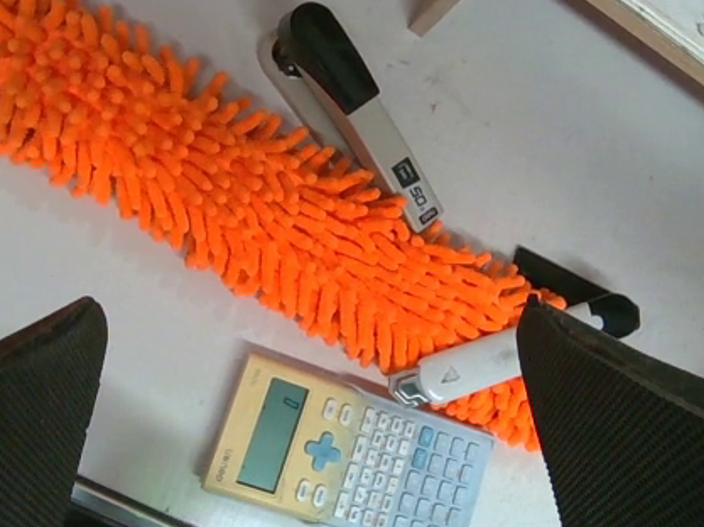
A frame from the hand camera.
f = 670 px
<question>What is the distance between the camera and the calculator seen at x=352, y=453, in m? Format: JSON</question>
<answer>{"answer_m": 0.381}</answer>
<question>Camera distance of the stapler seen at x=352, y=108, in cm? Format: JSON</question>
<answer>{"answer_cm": 36.2}</answer>
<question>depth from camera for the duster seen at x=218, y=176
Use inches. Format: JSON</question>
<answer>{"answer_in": 13.7}</answer>
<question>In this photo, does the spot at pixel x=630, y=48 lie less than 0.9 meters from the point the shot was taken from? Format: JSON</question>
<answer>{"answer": true}</answer>
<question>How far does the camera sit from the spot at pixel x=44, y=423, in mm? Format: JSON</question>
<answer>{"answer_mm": 115}</answer>
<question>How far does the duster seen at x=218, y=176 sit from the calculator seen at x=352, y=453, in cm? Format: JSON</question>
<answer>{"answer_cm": 17.2}</answer>
